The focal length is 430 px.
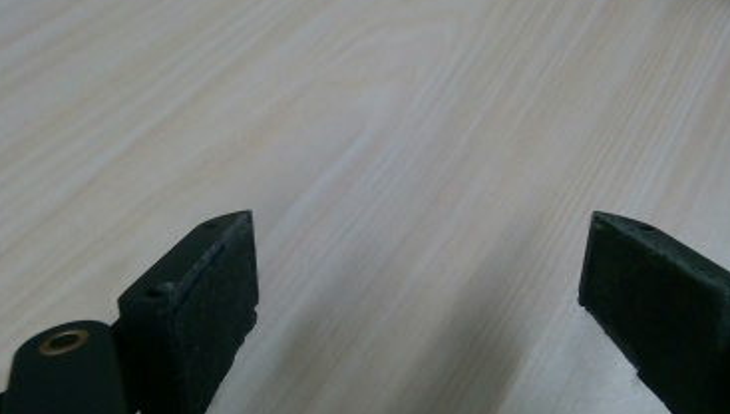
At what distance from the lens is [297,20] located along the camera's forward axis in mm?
178

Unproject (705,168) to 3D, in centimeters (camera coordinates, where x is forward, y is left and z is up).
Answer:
(14.3, -11.7, 1.3)

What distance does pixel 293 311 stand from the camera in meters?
0.125

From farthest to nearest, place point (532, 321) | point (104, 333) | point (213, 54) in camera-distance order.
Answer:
point (213, 54) → point (532, 321) → point (104, 333)

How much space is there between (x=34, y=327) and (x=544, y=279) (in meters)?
0.147

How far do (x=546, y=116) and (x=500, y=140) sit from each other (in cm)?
2.1

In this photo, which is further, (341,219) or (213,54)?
(213,54)

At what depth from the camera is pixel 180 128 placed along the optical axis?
0.508 feet

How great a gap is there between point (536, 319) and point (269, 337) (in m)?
0.076

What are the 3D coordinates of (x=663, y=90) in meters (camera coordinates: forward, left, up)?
(0.159, -0.114, 0.044)

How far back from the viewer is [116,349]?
0.219ft

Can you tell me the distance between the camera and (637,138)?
0.490ft

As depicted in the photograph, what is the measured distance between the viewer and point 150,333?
66mm

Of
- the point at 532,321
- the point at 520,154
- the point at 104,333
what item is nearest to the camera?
the point at 104,333

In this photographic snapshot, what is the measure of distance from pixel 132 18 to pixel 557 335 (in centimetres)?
19.8

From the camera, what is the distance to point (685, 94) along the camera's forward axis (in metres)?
0.158

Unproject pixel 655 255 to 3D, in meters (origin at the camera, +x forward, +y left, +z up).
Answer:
(0.074, -0.051, -0.009)

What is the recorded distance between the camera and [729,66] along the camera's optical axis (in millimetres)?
164

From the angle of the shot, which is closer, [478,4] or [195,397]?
[195,397]

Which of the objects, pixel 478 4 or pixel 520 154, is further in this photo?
pixel 478 4

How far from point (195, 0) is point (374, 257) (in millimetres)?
138

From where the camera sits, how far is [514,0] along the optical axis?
0.599 feet

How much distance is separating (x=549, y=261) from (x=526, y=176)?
3.0cm
